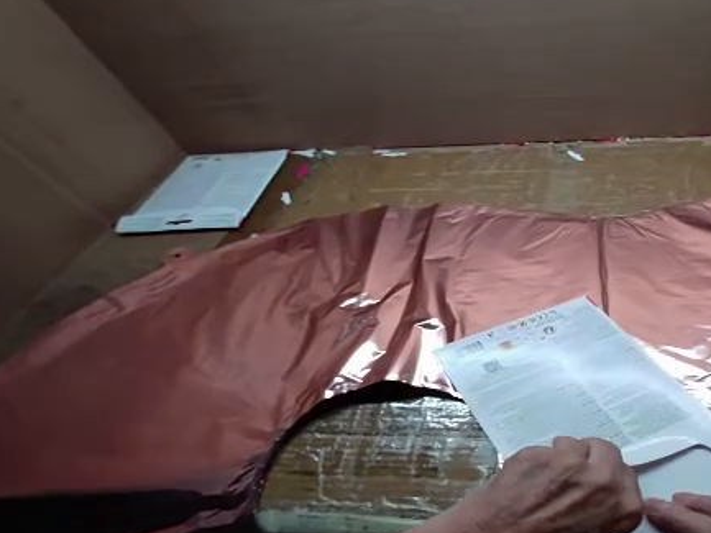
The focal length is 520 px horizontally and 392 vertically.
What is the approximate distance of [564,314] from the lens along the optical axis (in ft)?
1.253

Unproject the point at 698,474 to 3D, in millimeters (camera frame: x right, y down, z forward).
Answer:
(190, 158, 238)

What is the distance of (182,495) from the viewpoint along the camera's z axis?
376 millimetres

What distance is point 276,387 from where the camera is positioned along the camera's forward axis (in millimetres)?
431

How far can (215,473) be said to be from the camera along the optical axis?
381mm

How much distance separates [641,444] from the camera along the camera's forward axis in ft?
0.871

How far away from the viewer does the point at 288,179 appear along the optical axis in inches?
28.87

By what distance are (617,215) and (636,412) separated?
0.916 ft

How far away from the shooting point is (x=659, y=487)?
0.241 metres

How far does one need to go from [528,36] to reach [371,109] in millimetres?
207

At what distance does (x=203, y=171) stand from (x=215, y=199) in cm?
10.3

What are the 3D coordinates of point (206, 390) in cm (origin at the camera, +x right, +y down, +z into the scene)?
(-11.0, 13.0, 45.7)

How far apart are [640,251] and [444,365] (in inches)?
8.65

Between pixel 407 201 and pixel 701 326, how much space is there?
364 mm

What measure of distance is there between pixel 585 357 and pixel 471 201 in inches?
11.25

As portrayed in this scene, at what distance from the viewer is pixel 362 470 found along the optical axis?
0.345 m

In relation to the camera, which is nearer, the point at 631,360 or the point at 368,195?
the point at 631,360

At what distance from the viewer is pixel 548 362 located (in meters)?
0.351

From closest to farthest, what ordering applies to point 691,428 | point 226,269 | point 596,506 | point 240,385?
point 596,506 < point 691,428 < point 240,385 < point 226,269

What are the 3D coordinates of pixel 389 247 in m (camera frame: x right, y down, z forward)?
(0.033, -0.023, 0.533)

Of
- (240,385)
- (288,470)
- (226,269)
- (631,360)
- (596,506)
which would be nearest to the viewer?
(596,506)

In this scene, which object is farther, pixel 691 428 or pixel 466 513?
pixel 691 428
